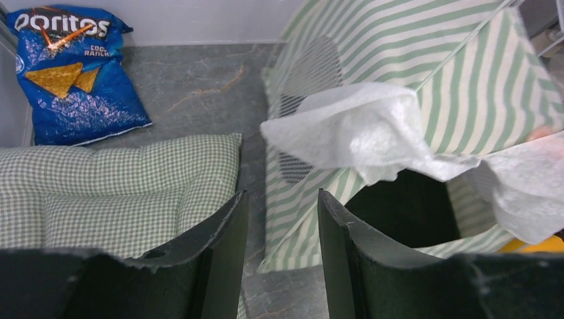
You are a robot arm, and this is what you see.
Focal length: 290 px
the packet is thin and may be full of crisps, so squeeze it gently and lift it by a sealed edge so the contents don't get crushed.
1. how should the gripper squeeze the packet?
gently
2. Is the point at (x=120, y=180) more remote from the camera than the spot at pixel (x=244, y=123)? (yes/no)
No
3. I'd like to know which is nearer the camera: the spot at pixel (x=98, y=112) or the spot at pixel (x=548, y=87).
The spot at pixel (x=548, y=87)
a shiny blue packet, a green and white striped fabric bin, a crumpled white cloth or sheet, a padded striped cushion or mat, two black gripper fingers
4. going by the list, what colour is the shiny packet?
blue
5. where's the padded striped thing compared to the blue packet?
it's just below the blue packet, on the left side of the photo.
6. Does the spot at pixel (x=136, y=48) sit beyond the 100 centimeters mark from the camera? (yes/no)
No
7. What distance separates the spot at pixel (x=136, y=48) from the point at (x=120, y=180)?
Approximately 29.5 centimeters
